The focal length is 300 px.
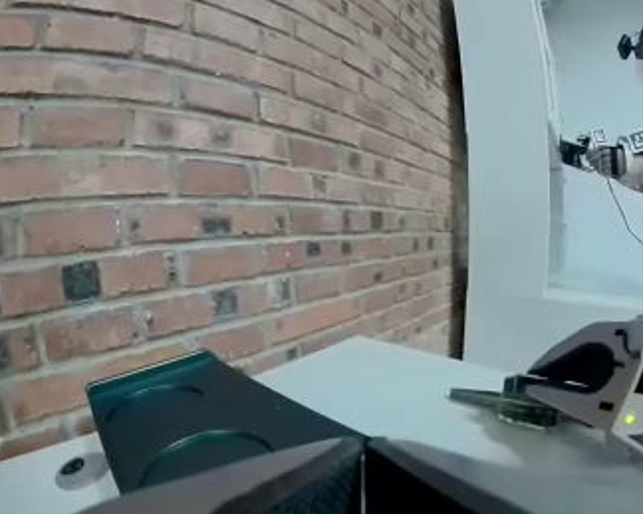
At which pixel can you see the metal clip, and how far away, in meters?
(503,405), 0.251 meters

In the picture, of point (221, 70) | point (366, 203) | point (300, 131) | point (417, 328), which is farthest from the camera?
point (417, 328)

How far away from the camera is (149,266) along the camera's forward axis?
1.159 ft

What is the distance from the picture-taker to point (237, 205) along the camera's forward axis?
1.429 feet

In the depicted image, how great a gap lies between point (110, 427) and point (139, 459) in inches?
2.21

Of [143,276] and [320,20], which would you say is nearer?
[143,276]

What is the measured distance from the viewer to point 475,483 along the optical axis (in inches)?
2.22

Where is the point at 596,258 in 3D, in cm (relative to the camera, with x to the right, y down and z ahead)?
(157.5, -3.7, 131.7)

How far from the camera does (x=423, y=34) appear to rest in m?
0.811

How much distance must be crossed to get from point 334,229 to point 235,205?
0.674ft

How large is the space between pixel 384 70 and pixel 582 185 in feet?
4.993

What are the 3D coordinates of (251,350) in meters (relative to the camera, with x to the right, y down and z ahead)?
(-0.112, 0.143, 0.449)

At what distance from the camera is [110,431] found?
0.581ft

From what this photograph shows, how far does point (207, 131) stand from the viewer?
40.0 centimetres

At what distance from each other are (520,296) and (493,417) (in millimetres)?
688

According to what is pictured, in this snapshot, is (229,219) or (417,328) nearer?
(229,219)

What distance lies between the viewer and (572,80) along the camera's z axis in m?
1.372

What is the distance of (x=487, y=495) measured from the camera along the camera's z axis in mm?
51
